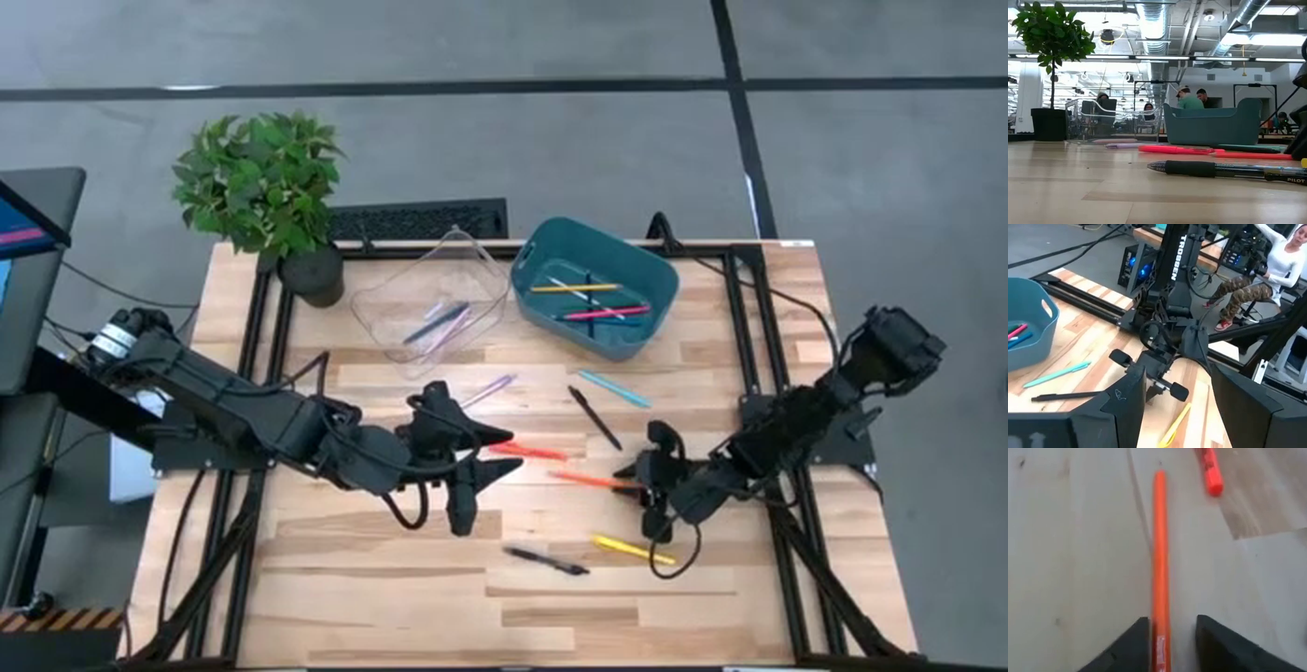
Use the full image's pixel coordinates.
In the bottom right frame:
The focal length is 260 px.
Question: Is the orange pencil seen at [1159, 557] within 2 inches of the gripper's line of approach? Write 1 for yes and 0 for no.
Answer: 1

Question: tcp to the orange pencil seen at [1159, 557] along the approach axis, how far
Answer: roughly 0.5 inches

